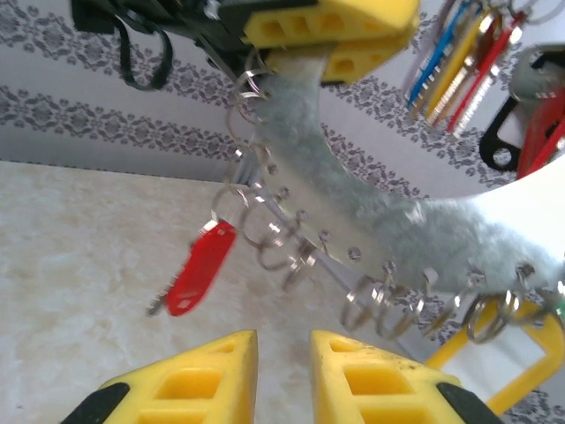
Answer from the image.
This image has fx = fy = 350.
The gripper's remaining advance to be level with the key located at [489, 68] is 2.9 inches.
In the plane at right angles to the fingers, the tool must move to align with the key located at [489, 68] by 3.1 inches to the right and 2.6 inches up.
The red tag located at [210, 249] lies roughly 2.3 inches from the fingertips.
